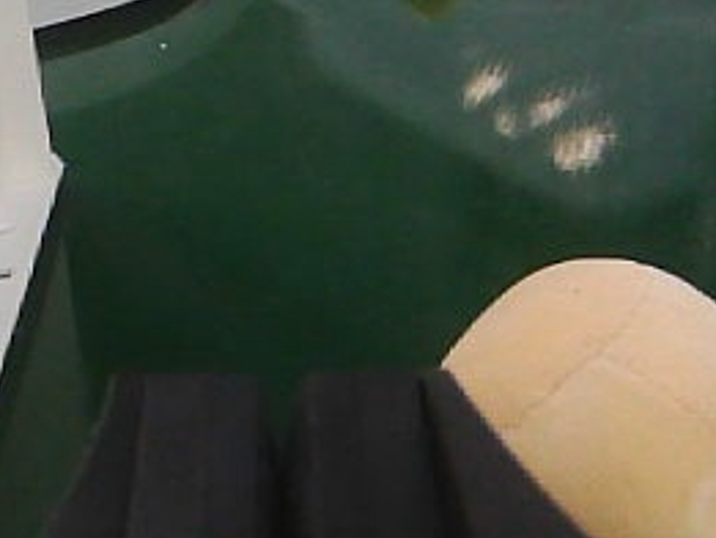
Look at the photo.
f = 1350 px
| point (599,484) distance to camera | 292 mm. |
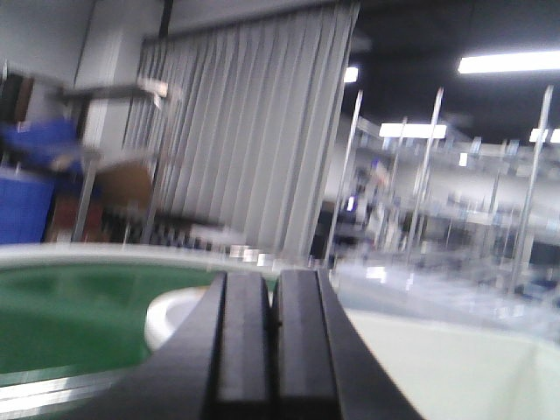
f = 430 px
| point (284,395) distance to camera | 75 mm. |
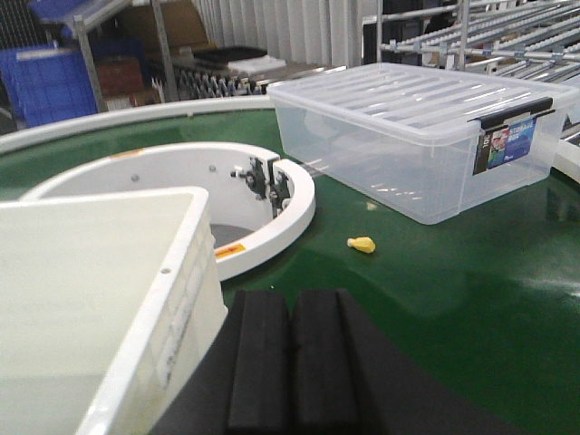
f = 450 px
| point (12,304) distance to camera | 484 mm. |
